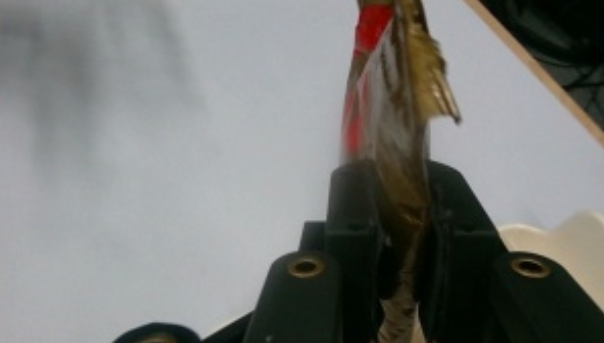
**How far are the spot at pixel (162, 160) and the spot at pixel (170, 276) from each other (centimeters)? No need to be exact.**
approx 10 centimeters

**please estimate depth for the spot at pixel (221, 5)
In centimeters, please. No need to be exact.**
Roughly 49 centimeters.

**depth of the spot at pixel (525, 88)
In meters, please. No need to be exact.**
Its depth is about 0.44 meters.

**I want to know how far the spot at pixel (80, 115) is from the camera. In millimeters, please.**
About 381 millimeters from the camera.

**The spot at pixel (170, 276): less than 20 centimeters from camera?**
no

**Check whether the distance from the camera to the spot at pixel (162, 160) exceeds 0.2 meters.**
yes

